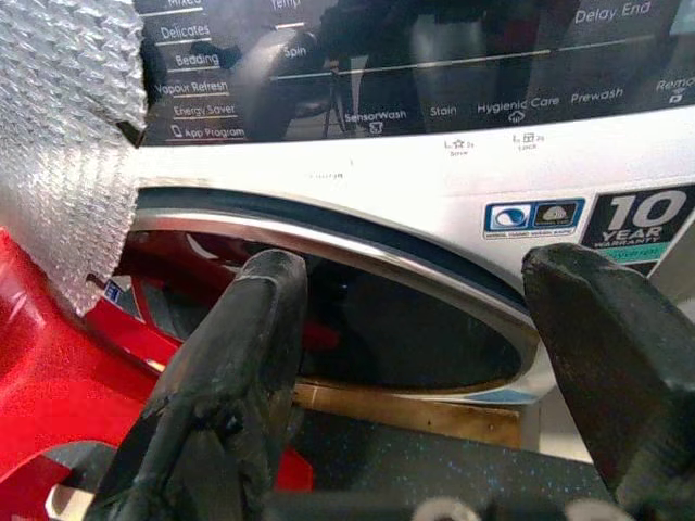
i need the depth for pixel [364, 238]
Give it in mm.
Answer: about 239 millimetres
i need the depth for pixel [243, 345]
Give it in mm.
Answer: about 63 millimetres
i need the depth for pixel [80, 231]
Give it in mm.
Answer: about 262 millimetres
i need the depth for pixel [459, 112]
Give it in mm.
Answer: about 174 millimetres
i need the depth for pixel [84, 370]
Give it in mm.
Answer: about 370 millimetres
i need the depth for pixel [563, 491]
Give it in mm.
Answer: about 616 millimetres
